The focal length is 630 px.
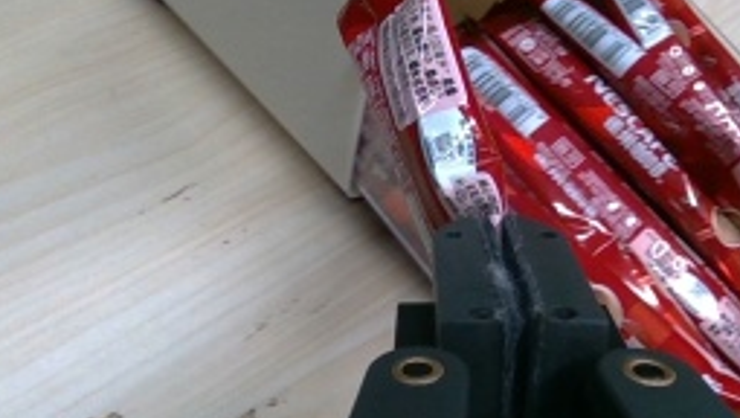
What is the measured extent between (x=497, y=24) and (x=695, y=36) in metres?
0.069

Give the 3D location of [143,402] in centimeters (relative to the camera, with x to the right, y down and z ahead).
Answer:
(-6.5, 5.6, 18.9)

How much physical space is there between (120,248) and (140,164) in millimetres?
35

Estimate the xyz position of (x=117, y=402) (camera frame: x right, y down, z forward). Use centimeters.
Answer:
(-7.2, 5.6, 18.8)

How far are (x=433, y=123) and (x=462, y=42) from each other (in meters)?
0.100

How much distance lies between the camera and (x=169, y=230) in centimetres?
22.1

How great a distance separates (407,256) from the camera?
228mm

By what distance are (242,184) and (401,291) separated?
2.77 inches

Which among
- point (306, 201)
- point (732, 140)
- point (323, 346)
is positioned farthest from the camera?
point (306, 201)

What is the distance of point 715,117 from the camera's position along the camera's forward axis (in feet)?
0.596

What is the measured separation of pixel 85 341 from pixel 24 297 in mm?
24

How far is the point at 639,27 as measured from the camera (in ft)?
0.648

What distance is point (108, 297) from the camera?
0.205 m

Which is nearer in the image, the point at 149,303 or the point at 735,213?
the point at 735,213

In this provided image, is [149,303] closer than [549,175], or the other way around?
[549,175]

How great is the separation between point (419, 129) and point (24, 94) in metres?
0.190

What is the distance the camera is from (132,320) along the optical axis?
202 millimetres

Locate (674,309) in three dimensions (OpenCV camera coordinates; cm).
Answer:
(8.0, 2.6, 15.7)

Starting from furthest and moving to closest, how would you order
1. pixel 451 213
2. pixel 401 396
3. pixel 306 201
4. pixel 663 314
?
1. pixel 306 201
2. pixel 663 314
3. pixel 451 213
4. pixel 401 396

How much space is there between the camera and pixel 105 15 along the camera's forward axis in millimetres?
272

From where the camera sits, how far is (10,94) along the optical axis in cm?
24.4

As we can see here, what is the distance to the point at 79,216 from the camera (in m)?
0.220

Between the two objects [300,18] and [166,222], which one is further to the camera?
[166,222]
